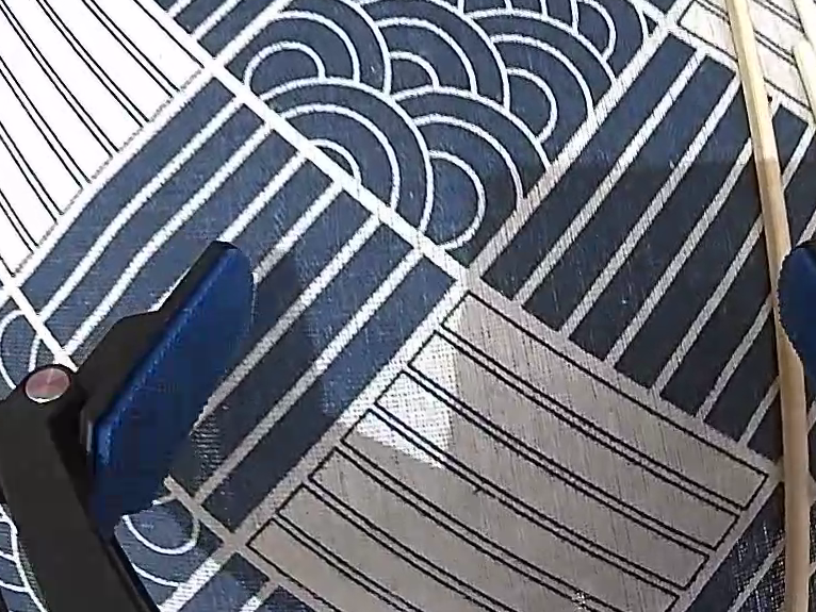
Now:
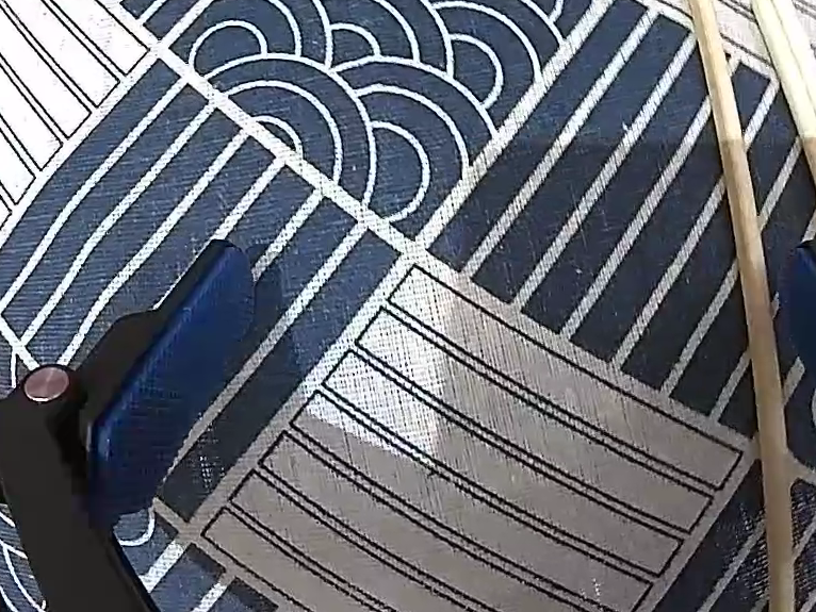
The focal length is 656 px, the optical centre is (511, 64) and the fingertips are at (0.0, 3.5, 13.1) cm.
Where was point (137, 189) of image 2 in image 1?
[191, 206]
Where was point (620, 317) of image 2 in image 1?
[661, 347]
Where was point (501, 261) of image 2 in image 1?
[551, 290]
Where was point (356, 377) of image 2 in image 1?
[407, 397]
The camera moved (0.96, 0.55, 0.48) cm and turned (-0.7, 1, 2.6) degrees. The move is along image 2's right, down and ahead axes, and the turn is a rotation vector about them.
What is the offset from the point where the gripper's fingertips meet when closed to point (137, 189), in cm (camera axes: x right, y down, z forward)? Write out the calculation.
In image 1: (191, 206)
Lens distortion: too large to triangulate
Depth: about 11.9 cm
Right of the camera: about -7.8 cm
Down from the camera: about 2.6 cm
From the fingertips = (right, down, depth) - fingertips = (-7.8, 2.6, 11.9) - (0.0, 3.5, 13.1) = (-7.8, -0.9, -1.2) cm
Is that point where the fingertips would close? no
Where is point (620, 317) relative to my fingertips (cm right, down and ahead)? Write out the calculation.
In image 1: (661, 347)
Lens distortion: too large to triangulate
Depth: about 11.4 cm
Right of the camera: about 2.0 cm
Down from the camera: about 4.7 cm
From the fingertips = (right, down, depth) - fingertips = (2.0, 4.7, 11.4) - (0.0, 3.5, 13.1) = (2.0, 1.2, -1.7) cm
Is that point where the fingertips would close? maybe
